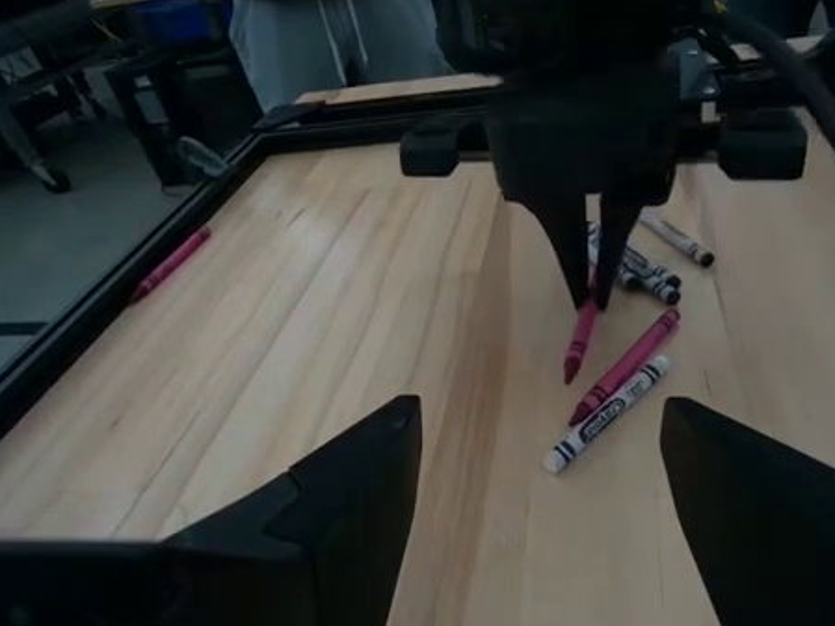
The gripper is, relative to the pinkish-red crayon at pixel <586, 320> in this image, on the left.
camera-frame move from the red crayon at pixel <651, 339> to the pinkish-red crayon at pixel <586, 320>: 3.0cm left, 0.9cm up and 1.5cm forward
